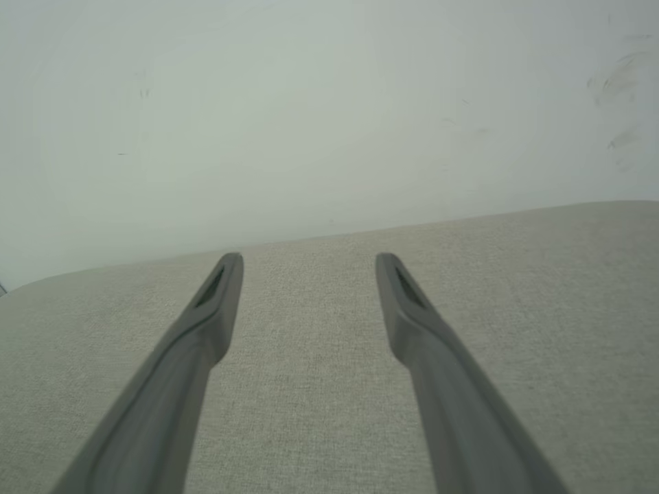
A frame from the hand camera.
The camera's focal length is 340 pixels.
the surface at column 539, row 33 camera range	0.464 meters
closer to camera (the surface at column 82, row 249 vs the surface at column 589, row 333)	the surface at column 589, row 333
the surface at column 535, row 287 vs the surface at column 314, row 36 closest	the surface at column 535, row 287
depth to the surface at column 423, row 465	0.202 meters
